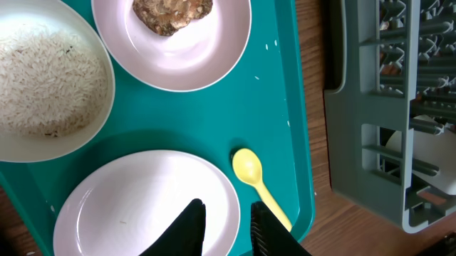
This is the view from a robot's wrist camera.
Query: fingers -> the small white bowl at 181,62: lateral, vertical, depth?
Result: 4.5 centimetres left, 3.1 centimetres up, 15.7 centimetres forward
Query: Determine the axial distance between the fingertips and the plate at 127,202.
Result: 11.3 centimetres
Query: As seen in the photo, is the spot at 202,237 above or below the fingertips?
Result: Below
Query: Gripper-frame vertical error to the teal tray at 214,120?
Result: 3.2 centimetres down
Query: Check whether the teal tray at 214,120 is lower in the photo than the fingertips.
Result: No
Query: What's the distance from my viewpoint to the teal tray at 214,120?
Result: 25.6 centimetres
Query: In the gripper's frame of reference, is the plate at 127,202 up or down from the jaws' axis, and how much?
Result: 10.4 centimetres down
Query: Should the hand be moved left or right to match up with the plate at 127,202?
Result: Left
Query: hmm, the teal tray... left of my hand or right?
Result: Left
